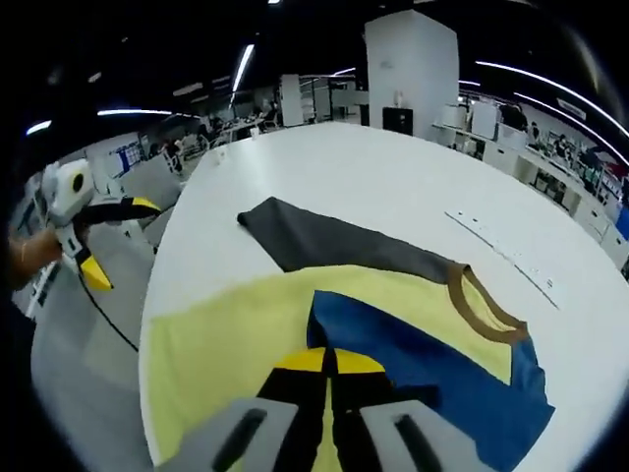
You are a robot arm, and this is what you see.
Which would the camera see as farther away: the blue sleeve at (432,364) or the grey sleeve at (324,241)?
The grey sleeve is more distant.
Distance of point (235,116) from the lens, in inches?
Point (235,116) sits about 176.9 inches away.
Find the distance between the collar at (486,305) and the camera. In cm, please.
Its depth is about 19.2 centimeters.
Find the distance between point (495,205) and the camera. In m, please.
I'd estimate 0.376 meters.
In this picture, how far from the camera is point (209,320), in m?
About 0.218 meters from the camera.
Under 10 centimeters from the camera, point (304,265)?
no
